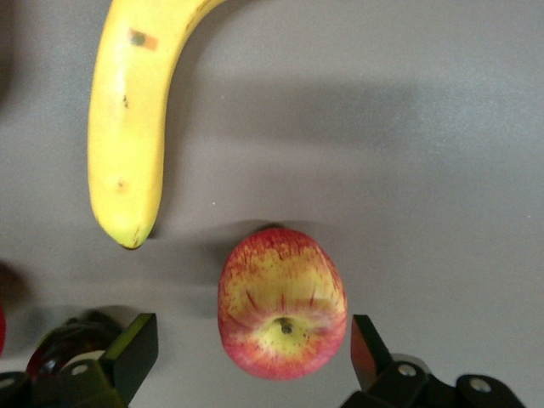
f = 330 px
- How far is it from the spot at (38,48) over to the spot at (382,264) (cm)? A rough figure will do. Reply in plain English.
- About 23cm apart.
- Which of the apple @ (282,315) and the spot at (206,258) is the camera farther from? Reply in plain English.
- the spot at (206,258)
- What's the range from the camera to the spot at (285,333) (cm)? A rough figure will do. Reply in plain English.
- Approximately 15cm.
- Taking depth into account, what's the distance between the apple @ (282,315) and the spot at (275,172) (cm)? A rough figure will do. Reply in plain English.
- The distance is about 8cm.
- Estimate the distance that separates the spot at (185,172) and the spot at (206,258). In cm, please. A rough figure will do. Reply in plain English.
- 6cm or so.
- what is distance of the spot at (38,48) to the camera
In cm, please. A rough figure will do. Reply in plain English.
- About 17cm from the camera.
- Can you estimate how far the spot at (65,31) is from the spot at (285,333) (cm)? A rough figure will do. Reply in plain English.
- It's about 19cm.
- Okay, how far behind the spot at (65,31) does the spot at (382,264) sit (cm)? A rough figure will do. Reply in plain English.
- Depth difference is 6cm.
